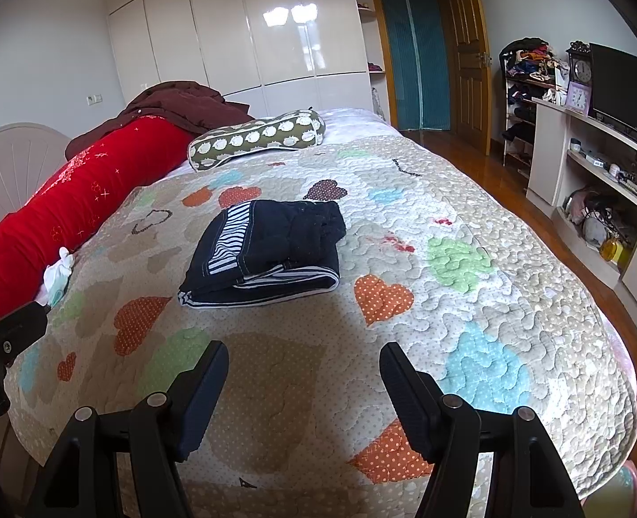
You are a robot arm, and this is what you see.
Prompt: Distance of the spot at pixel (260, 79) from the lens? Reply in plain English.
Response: It's roughly 1762 millimeters from the lens.

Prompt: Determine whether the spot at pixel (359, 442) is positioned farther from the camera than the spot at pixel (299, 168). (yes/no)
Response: no

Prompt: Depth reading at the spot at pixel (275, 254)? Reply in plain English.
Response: Looks like 248 millimeters.

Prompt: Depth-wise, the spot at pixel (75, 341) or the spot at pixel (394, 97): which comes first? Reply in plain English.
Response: Should be the spot at pixel (75, 341).

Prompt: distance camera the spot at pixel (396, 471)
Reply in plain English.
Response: Close to 138 millimeters.

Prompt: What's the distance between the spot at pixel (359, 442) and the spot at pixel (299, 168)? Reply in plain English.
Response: I'd say 514 millimeters.

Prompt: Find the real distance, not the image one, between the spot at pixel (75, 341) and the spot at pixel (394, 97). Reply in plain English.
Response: Close to 3100 millimeters.

